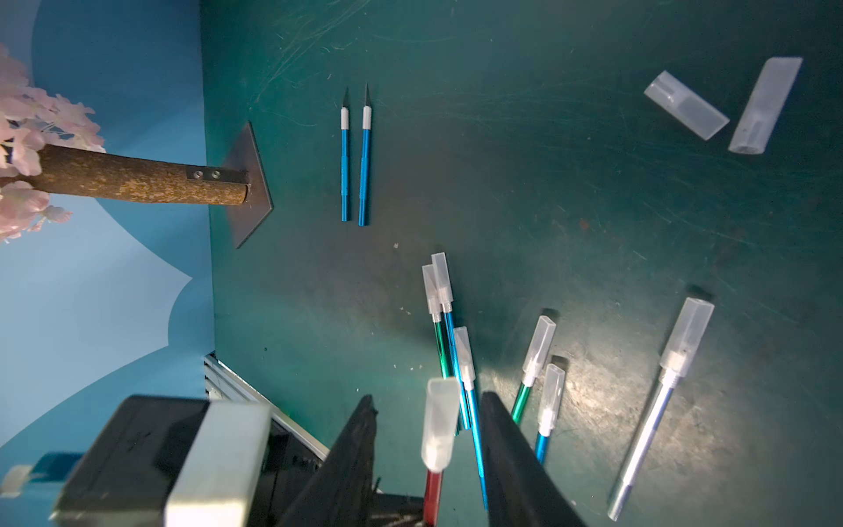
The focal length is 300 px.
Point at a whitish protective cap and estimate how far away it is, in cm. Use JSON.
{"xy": [683, 343], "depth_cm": 16.3}
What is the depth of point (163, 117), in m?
0.531
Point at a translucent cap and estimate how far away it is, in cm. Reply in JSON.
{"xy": [542, 335], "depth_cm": 20.6}
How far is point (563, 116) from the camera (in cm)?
19.7
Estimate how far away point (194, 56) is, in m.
0.548
